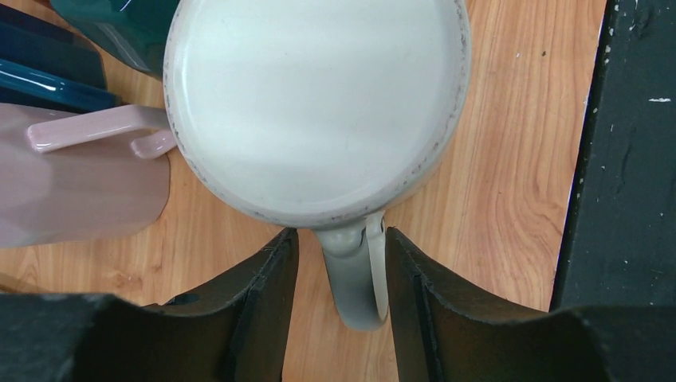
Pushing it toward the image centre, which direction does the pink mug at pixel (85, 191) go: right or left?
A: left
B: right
B: right
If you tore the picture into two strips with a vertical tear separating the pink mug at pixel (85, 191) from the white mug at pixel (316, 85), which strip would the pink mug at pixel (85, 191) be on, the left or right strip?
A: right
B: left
B: left
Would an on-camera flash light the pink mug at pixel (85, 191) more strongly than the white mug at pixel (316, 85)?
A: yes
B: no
B: no
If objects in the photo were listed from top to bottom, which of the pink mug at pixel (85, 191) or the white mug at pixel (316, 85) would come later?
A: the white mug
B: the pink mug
B: the pink mug
